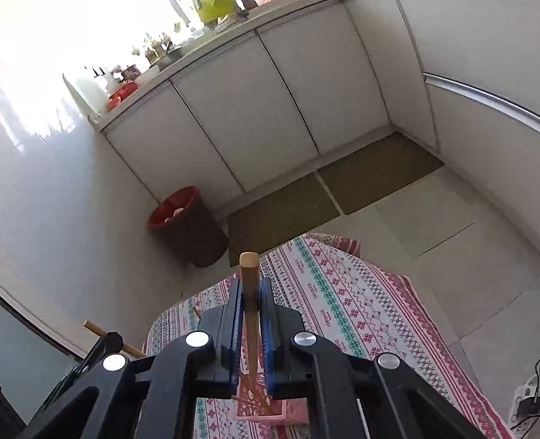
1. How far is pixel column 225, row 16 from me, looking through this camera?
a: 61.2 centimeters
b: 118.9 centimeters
b
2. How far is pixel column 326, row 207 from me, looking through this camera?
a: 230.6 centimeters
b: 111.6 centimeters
b
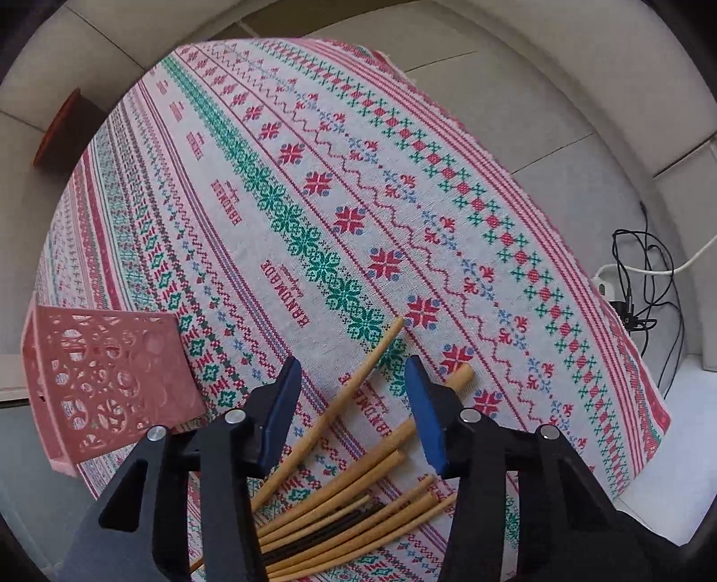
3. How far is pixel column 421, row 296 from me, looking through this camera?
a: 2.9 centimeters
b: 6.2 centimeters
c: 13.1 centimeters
c
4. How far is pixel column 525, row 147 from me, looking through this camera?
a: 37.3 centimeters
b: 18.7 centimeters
a
